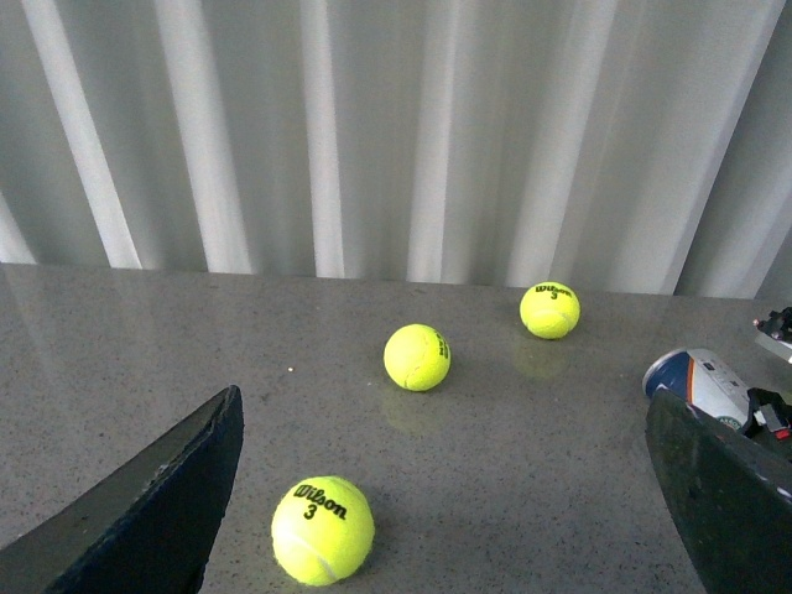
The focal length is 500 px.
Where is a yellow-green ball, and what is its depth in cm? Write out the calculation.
Location: (416, 355)
Edges: (417, 324), (417, 390)
Apparent size = 390 - 324 = 66 px
Physical size ~ 6.5 cm
Depth = focal length * physical size / apparent size = 500 * 6.5 / 66 = 49.2 cm
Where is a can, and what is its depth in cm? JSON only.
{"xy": [694, 374], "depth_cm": 41.6}
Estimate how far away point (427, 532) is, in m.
0.374
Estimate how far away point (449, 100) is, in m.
0.569
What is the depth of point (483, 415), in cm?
48.7
